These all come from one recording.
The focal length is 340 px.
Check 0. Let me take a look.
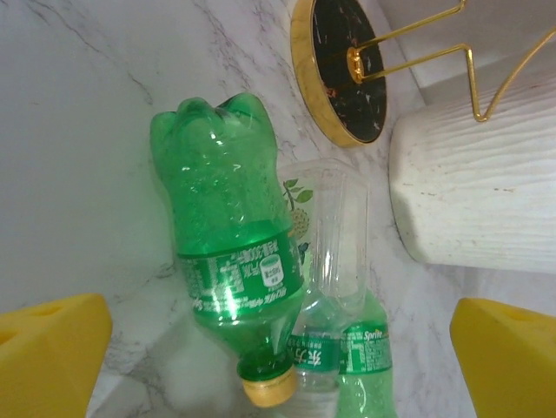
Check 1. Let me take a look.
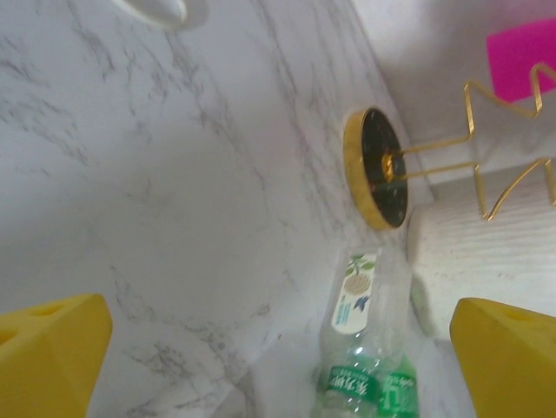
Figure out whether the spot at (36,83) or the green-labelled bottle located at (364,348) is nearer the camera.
The spot at (36,83) is in front.
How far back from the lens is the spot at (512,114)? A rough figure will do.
Its depth is about 20 in.
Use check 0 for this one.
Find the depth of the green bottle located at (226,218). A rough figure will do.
It's 6 in away.
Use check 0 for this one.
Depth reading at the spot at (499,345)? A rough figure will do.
3 in.
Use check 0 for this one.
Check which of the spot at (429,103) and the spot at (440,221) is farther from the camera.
That's the spot at (429,103).
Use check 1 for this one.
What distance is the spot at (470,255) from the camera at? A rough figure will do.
Close to 17 in.
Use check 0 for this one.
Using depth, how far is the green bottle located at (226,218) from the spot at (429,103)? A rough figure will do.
Looks like 21 in.
